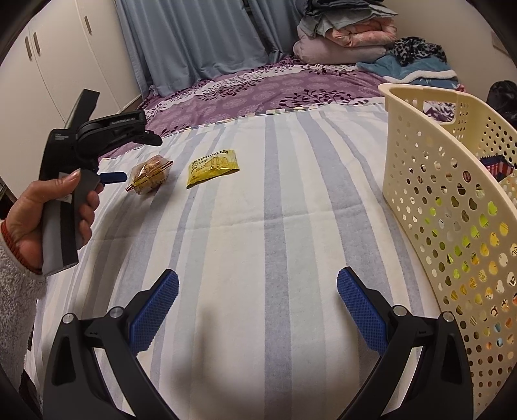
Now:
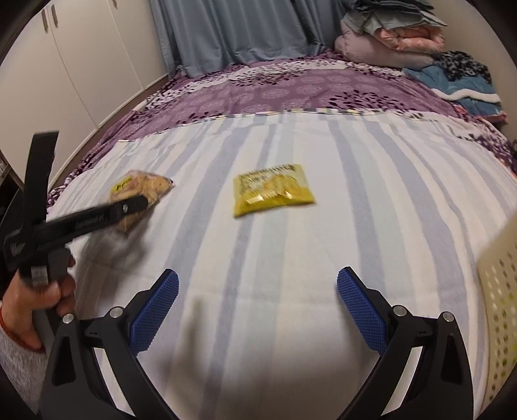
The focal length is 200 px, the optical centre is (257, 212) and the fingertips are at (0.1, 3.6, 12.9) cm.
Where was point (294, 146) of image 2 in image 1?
[234, 139]
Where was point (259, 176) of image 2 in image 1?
[203, 160]
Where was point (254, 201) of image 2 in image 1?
[198, 175]
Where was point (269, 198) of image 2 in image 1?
[207, 171]
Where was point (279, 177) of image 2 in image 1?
[215, 158]
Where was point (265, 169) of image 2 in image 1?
[208, 155]
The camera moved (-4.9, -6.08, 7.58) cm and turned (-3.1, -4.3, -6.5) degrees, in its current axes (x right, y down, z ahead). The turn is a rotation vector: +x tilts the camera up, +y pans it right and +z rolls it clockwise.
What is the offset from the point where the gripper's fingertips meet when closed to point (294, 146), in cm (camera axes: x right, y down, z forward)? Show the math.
Match in image 1: (234, 139)
Lens distortion: too large to triangulate
Depth ≈ 24.7 cm
Right of the camera ≈ 4.8 cm
Down from the camera ≈ -8.7 cm
Offset = (right, down, depth) − fingertips = (4.8, -8.7, 24.7) − (0.1, 3.6, 12.9) = (4.7, -12.3, 11.8) cm
Between the fingers? no
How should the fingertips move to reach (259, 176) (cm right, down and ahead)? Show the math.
Match in image 1: (203, 160)
Lens distortion: too large to triangulate
Depth ≈ 19.3 cm
Right of the camera = (x − centre x) × depth / focal length = (259 − 257) × 19.3 / 200 = 0.2 cm
Down from the camera = (y − centre y) × depth / focal length = (176 − 212) × 19.3 / 200 = -3.5 cm
Offset = (right, down, depth) − fingertips = (0.2, -3.5, 19.3) − (0.1, 3.6, 12.9) = (0.1, -7.1, 6.4) cm
Between the fingers? no
